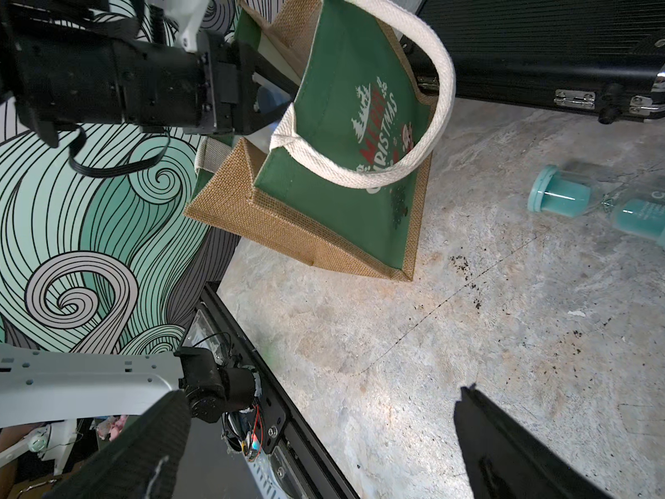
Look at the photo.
In this picture, how far from the camera is point [173, 304] in centimeters? Format: JSON
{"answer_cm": 66.7}
In this picture, how far from the camera is point [24, 310] in centimeters? Format: JSON
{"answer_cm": 48.2}
In this picture, how far from the camera is point [520, 106] in centimeters? Format: JSON
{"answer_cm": 34.7}
In this picture, how far from the camera is point [475, 63] in centimeters? Format: JSON
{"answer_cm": 32.7}
In this picture, how far from the camera is point [200, 410] in centimeters? Format: JSON
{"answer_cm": 38.4}
In this picture, how far from the camera is point [400, 17] in centimeters? Format: JSON
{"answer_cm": 22.3}
Camera distance of point [147, 281] in centimeters? Format: JSON
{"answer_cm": 61.0}
